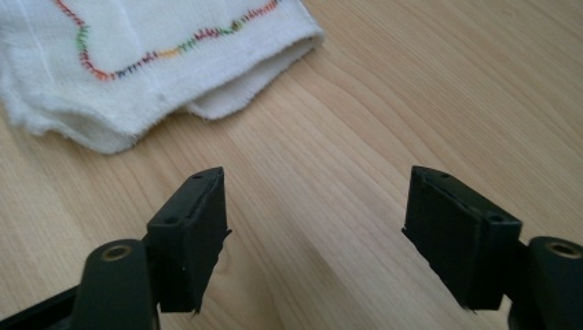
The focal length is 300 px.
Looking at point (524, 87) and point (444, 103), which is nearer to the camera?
point (444, 103)

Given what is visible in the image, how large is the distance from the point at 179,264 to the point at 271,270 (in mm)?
69

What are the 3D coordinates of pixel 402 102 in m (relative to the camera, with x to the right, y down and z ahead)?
(0.069, -0.039, 0.185)

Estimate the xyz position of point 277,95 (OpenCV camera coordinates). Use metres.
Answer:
(-0.008, -0.039, 0.170)

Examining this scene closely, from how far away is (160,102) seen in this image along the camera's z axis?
13.7cm

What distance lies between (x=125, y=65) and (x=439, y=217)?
0.14 meters

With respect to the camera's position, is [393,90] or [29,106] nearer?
[29,106]

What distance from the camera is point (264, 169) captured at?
149 millimetres

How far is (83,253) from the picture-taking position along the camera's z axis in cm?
11.9

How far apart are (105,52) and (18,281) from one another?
0.332 ft

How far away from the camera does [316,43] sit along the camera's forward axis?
0.19 metres

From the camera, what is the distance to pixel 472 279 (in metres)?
0.07

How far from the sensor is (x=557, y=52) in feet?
0.78

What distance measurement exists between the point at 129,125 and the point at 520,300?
148mm

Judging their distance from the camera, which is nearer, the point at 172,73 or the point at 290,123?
the point at 172,73

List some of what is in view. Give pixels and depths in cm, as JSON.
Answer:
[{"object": "cloth", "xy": [151, 62], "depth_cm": 14.2}]

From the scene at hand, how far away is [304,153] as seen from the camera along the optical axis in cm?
15.7

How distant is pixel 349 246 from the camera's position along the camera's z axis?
139mm
